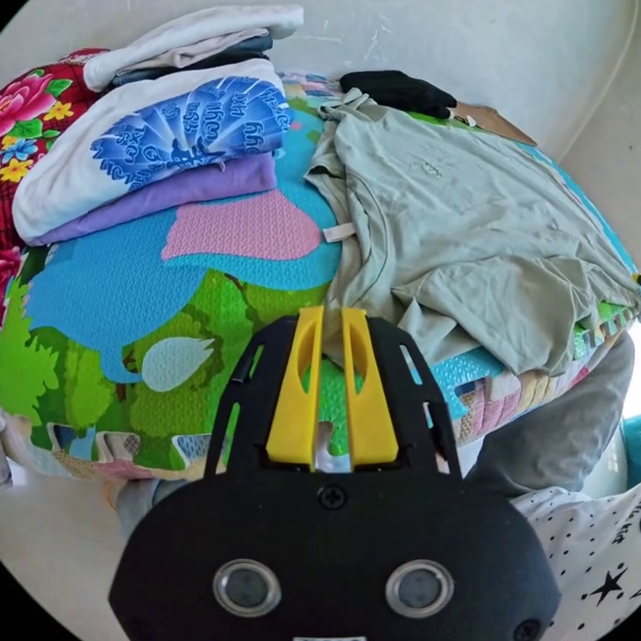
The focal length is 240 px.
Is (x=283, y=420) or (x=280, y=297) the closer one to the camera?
(x=283, y=420)

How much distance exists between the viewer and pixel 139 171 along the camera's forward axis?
202 millimetres

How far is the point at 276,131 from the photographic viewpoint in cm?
21.6

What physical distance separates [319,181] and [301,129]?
0.216 m

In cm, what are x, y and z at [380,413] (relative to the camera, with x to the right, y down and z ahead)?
(1.8, 2.9, 7.2)

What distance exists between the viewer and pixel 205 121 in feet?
0.621

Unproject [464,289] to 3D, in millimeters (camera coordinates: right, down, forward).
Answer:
(169, -35, 253)

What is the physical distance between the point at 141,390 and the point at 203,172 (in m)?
0.267

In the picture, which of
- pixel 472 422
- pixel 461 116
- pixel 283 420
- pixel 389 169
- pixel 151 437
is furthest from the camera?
pixel 461 116

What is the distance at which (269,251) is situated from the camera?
0.889 feet

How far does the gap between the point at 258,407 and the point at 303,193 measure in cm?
32.3

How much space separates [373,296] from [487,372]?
158 millimetres

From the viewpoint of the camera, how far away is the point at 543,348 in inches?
8.85

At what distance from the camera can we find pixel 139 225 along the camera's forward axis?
27.7cm

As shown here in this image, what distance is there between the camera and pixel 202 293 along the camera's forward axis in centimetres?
24.2

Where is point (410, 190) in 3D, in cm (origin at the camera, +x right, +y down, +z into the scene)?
(14.3, -20.8, 33.9)

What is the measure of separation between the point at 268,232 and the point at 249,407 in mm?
252

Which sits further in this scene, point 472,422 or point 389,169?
point 389,169

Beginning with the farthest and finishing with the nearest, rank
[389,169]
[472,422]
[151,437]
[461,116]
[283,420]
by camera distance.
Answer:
1. [461,116]
2. [389,169]
3. [472,422]
4. [151,437]
5. [283,420]

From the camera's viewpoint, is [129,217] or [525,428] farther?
[525,428]

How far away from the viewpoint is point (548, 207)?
15.22 inches

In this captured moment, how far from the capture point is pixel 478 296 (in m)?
0.249

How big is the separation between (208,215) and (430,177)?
14.82 inches
